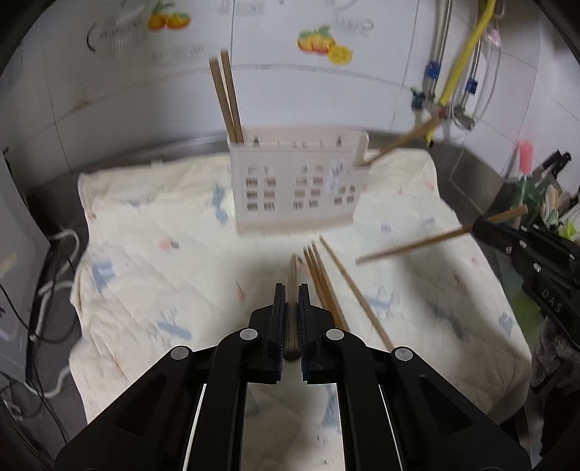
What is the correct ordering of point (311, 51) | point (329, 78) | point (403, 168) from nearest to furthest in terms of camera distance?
point (311, 51) < point (329, 78) < point (403, 168)

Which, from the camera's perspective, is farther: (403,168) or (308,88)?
(403,168)

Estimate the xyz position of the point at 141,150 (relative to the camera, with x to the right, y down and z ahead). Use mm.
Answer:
(-244, -136, 284)

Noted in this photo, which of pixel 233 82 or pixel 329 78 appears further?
pixel 329 78

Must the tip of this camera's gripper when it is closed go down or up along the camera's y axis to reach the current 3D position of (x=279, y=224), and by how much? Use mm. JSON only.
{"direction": "up", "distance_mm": 49}

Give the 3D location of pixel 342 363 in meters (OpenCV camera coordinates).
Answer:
(0.016, 0.042, 0.062)

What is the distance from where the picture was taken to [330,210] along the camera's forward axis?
1.081 feet

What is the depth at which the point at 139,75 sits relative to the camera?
207mm

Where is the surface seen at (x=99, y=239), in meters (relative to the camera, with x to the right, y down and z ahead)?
(-0.325, 0.009, 0.273)

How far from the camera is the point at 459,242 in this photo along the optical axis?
36.2 centimetres

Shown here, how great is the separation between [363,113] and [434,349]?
42.0cm

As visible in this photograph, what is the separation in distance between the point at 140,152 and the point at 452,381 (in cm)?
56.2

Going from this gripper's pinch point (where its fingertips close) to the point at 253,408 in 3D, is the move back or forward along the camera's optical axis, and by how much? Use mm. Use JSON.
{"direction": "forward", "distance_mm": 43}

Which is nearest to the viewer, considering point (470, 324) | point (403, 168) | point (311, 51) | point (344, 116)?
point (470, 324)

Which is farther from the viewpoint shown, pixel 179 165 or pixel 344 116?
pixel 344 116

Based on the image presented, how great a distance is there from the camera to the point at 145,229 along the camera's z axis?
305mm

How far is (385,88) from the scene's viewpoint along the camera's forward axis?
1.120 feet

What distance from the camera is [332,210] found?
0.331 metres

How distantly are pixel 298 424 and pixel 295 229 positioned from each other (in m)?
0.264

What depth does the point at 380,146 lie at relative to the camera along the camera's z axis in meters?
0.415

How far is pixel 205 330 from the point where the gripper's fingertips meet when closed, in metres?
0.158

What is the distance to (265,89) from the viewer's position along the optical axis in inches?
11.78

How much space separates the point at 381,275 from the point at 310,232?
4.96 inches

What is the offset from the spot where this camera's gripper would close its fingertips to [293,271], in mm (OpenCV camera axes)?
(2, 13, 157)

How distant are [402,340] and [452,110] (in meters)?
0.515

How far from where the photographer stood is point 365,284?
0.948ft

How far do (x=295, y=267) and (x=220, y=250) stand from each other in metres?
0.109
